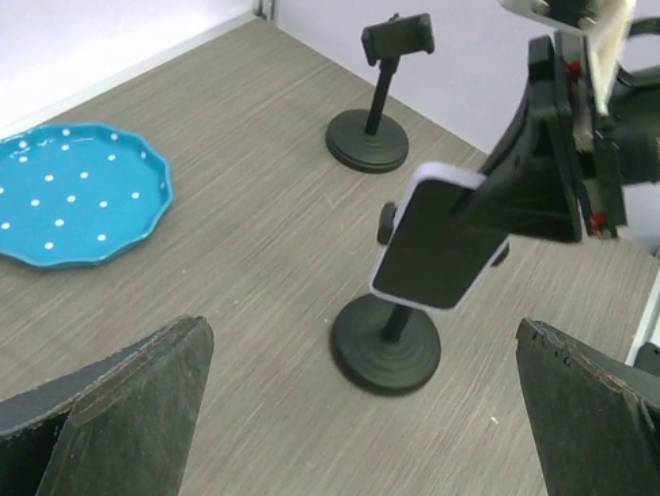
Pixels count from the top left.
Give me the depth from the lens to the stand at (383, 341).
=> Roughly 52.5 centimetres.
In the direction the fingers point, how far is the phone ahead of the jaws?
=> 16.2 centimetres.
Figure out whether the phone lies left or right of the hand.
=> Going by the photo, right.
